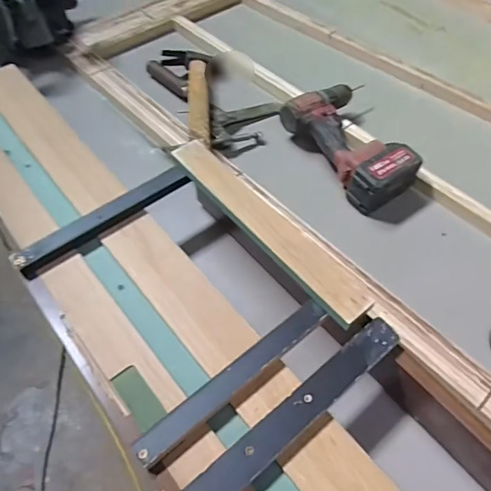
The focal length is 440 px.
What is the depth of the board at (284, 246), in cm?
57.3
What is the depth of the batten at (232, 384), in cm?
48.1
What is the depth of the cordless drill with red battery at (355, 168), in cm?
78.0
